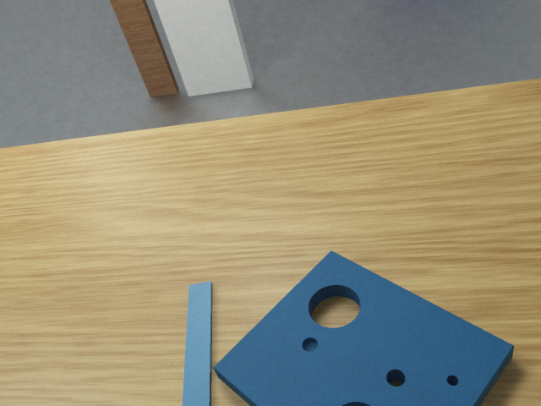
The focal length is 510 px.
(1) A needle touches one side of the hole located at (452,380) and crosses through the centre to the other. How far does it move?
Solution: 0.8 centimeters
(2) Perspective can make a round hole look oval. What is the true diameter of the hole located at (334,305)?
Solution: 4.3 centimeters
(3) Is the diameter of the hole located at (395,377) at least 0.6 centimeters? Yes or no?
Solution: Yes
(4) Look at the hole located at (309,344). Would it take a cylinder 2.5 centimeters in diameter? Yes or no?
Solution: No
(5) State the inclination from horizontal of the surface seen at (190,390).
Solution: 0°
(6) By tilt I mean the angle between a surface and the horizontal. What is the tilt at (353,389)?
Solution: 0°
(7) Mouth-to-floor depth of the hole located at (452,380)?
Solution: 1.2 centimeters
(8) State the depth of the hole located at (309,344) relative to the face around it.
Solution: 0.5 centimeters
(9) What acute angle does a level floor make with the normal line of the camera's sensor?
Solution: 40°
